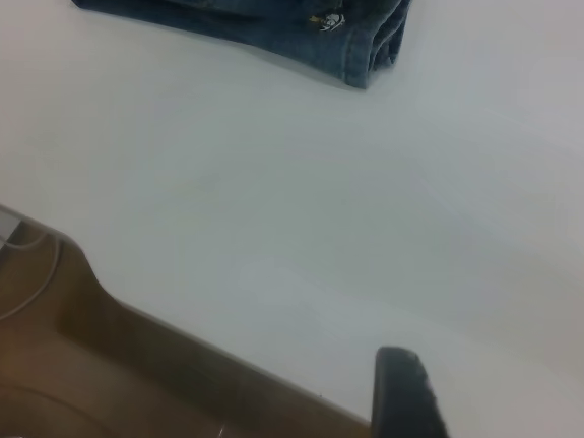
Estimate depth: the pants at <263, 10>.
45.8 centimeters
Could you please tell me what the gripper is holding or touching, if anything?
The gripper does not appear to be holding or touching anything.
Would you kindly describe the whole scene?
A mostly bare white surface, likely a tabletop, fills most of the view, with a folded piece of dark blue denim bearing a small skull-like emblem at the top edge. A dark gripper finger reaches in from the bottom, and a brown floor is visible below the edge of the surface, with a pale cable-like line at the left.
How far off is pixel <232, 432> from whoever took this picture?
113.6 centimeters
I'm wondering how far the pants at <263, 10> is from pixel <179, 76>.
8.4 centimeters
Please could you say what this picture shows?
The picture shows a white surface with a piece of dark blue denim clothing at the top, seen from above with a dark gripper finger at the bottom.
